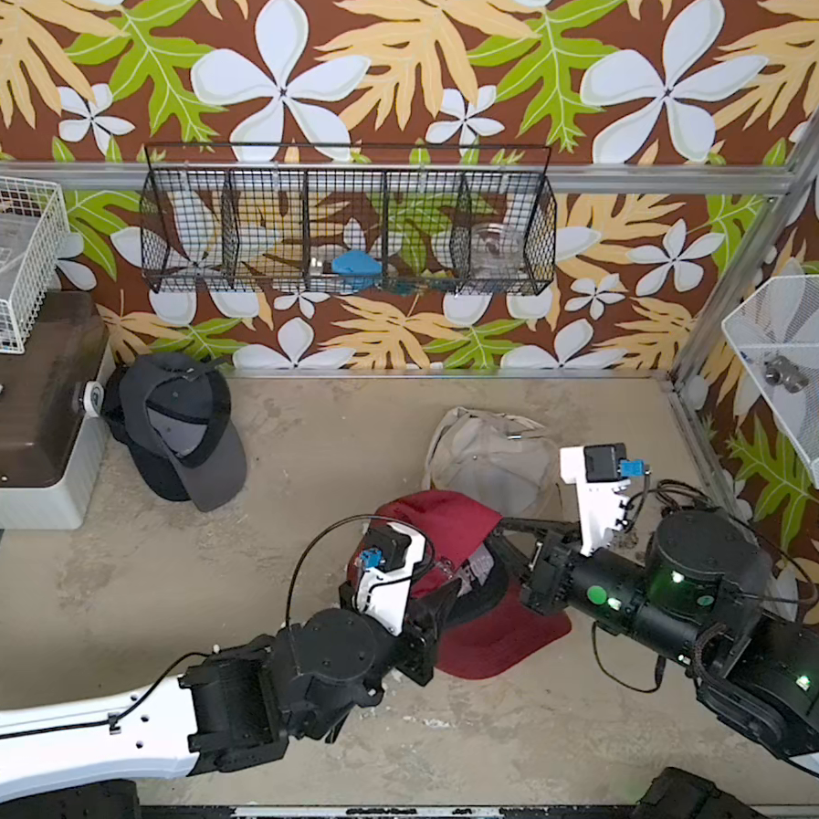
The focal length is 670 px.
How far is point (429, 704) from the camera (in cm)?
86.5
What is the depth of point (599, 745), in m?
0.833
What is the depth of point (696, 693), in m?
0.469
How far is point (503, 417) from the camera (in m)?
1.040
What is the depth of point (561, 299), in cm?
114.9
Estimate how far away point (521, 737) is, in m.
0.843
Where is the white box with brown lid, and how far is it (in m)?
(5, 438), 0.935 m
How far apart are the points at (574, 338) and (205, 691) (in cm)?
95.9
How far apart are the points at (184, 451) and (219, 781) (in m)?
0.482
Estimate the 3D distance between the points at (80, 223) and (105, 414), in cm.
29.6
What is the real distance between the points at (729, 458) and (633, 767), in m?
0.582
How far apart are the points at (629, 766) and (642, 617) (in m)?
0.424
